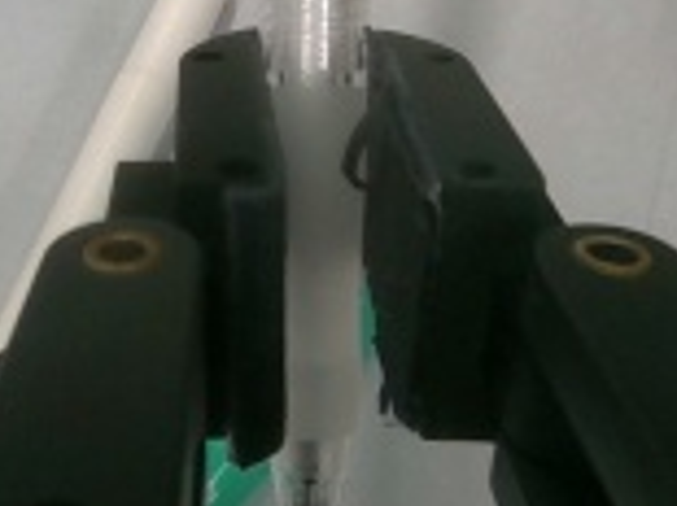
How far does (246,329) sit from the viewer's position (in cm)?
8.5

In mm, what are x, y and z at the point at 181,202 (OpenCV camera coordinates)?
(-15, -5, 86)

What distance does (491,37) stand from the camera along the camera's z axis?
0.634 ft

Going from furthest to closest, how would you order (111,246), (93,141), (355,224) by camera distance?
(93,141)
(355,224)
(111,246)

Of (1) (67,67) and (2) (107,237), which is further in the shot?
(1) (67,67)

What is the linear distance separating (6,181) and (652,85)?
12.9 centimetres

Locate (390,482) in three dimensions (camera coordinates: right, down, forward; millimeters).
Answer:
(9, 40, 169)

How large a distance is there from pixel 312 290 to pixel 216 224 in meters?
0.020

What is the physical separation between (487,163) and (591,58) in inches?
4.51

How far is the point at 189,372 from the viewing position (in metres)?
0.069

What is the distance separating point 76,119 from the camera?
18.6 cm

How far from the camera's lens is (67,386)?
6.5 centimetres

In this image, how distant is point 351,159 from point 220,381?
1.10 inches

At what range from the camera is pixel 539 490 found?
0.085 meters

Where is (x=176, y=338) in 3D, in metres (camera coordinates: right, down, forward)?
(-0.012, 0.006, 0.071)

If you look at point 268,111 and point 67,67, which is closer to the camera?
point 268,111

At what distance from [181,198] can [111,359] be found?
2.3 centimetres

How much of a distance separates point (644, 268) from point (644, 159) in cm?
11.1

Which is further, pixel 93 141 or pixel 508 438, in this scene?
pixel 93 141

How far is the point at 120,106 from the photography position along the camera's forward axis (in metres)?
0.177

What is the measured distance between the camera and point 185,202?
0.281ft

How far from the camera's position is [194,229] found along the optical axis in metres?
0.085

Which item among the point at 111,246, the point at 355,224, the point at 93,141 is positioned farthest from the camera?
the point at 93,141
